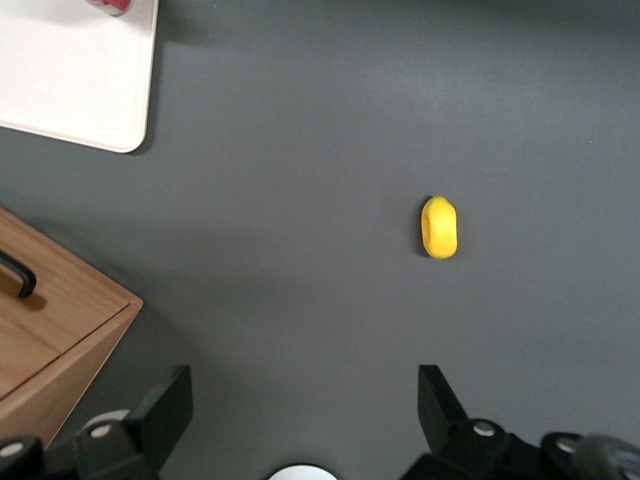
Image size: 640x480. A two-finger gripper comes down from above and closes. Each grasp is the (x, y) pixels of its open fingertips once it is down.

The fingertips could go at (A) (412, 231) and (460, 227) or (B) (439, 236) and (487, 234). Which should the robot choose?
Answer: A

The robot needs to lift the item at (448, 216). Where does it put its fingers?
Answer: [[415, 227], [458, 225]]

